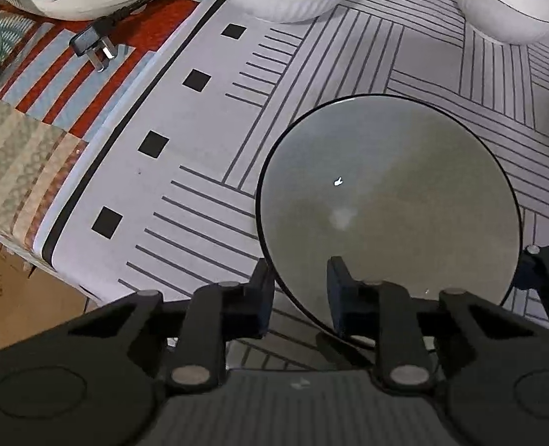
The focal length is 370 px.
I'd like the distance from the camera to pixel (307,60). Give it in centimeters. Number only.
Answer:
25.1
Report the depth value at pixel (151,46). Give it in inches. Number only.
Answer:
10.1
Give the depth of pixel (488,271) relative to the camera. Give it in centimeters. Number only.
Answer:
14.2
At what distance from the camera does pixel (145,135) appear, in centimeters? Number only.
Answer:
22.4
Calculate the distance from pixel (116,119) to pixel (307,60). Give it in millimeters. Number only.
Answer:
141
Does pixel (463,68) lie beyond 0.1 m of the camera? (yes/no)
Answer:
yes
